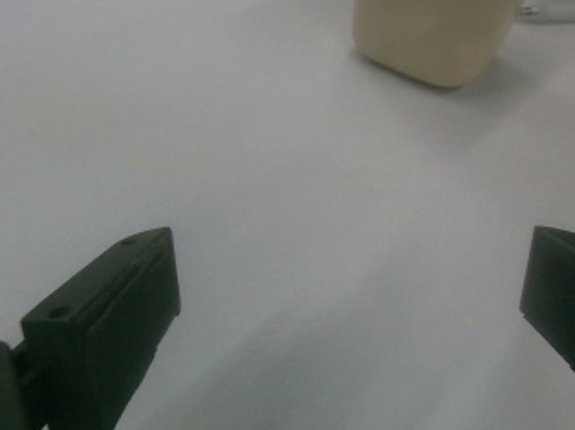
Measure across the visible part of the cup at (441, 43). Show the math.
True size ≈ 7.8 cm
Edges: (356, 43), (500, 43)
Size in the image = 500 - 356 = 144 px
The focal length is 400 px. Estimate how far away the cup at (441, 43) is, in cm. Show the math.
Depth = focal length × true size / size in the image = 400 × 7.8 / 144 = 21.7 cm
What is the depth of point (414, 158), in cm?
19.6
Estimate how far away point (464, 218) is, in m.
0.174
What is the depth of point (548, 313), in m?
0.085
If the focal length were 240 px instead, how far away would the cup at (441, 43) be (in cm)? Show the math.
Depth = focal length × true size / size in the image = 240 × 7.8 / 144 = 13.0 cm
